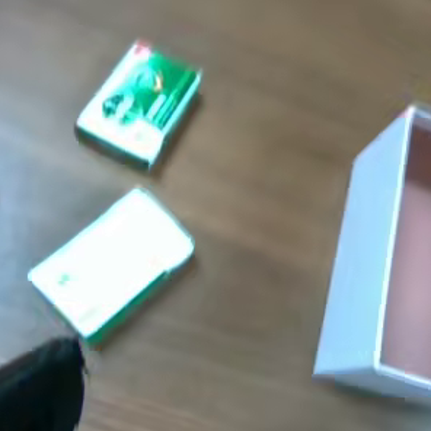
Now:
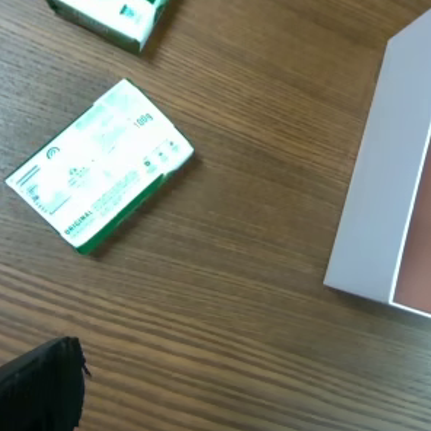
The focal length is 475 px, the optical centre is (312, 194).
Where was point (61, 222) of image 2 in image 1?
[74, 313]
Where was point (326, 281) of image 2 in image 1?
[316, 370]
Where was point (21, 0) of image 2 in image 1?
[52, 133]
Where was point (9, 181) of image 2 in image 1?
[31, 274]
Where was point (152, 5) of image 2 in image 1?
[160, 133]
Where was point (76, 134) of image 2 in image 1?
[93, 232]
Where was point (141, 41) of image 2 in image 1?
[150, 162]
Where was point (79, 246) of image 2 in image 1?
[89, 335]
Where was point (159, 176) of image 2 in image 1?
[162, 273]
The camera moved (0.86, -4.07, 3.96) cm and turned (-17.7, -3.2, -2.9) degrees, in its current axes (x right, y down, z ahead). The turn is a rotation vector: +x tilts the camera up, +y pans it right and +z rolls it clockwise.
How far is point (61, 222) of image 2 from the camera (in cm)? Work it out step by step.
Match in image 1: (74, 313)
Lens distortion: small
With the camera's turn undone = (74, 313) rotated by (17.7, 3.2, 2.9) degrees = (110, 152)
Parallax in y = 152 - 222 = -70 px
Pixels from centre = 152 - 194 = -42 px
Depth = (focal length * move down - pixels from centre * move ahead) / parallax = (475 * (-4.07) - (-42) * 3.96) / (-70) = (-1933.25 - (-166.32)) / (-70) = -1766.93 / (-70) = 25.2 cm
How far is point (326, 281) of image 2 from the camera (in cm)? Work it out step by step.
Match in image 1: (316, 370)
Lens distortion: small
With the camera's turn undone = (316, 370) rotated by (17.7, 3.2, 2.9) degrees = (337, 217)
Parallax in y = 217 - 281 = -64 px
Pixels from centre = 217 - 194 = 23 px
Depth = (focal length * move down - pixels from centre * move ahead) / parallax = (475 * (-4.07) - 23 * 3.96) / (-64) = (-1933.25 - 91.08) / (-64) = -2024.33 / (-64) = 31.6 cm
